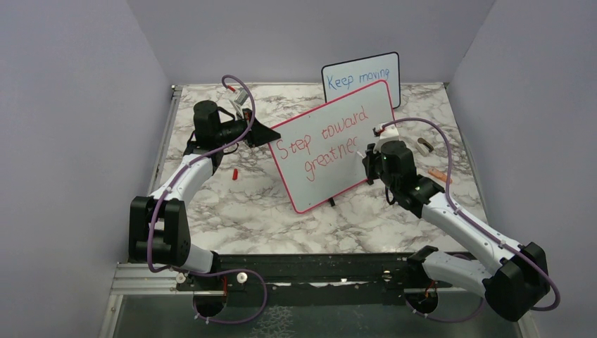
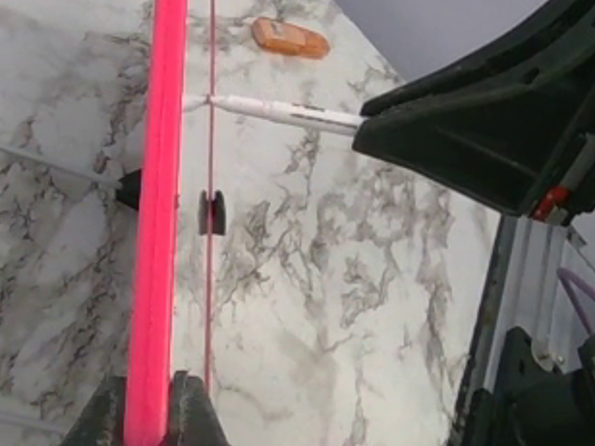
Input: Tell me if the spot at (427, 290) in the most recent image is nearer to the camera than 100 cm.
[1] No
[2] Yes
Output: 2
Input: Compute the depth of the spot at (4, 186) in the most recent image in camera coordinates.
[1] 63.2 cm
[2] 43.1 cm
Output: 2
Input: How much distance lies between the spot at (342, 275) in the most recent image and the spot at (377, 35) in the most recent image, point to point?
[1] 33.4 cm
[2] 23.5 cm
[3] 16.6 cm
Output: 1
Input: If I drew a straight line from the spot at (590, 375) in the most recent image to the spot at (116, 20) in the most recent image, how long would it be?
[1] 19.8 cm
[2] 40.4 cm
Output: 2
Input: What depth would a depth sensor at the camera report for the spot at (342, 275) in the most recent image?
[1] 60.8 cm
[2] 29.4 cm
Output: 1
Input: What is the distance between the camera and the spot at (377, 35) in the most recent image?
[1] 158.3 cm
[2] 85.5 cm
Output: 2
